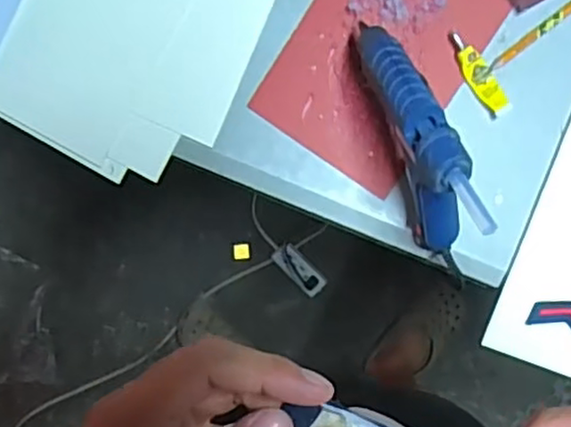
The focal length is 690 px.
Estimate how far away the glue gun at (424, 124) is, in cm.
50.9
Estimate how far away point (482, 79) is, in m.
0.573
